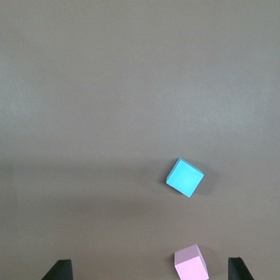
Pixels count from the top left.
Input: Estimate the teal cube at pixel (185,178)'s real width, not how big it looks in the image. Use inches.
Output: Approximately 2.7 in.
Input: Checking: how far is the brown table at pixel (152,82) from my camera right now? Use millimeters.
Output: Approximately 598 mm.
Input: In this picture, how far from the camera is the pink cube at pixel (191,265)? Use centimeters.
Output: I'd say 58.5 cm.
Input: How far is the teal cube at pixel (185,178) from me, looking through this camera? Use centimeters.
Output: Maybe 56.7 cm.
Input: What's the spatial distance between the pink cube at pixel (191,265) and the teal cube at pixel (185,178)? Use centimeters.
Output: ~19.5 cm
